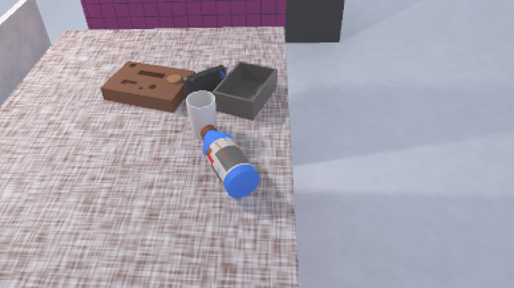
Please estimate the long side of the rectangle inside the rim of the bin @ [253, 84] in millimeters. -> Approximately 118 mm
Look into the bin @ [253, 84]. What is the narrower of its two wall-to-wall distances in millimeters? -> Approximately 79 mm
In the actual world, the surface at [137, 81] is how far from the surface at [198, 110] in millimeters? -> Approximately 226 mm
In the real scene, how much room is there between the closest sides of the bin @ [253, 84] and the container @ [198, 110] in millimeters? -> Approximately 44 mm
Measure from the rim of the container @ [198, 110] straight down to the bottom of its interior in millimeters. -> Approximately 71 mm
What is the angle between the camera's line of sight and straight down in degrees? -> Approximately 48 degrees
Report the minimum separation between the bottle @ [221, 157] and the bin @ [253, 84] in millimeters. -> Approximately 81 mm
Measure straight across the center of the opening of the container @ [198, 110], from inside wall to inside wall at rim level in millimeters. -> Approximately 49 mm
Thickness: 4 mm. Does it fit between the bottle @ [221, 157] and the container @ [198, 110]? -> Yes
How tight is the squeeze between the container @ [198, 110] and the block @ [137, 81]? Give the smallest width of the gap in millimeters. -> Approximately 69 mm
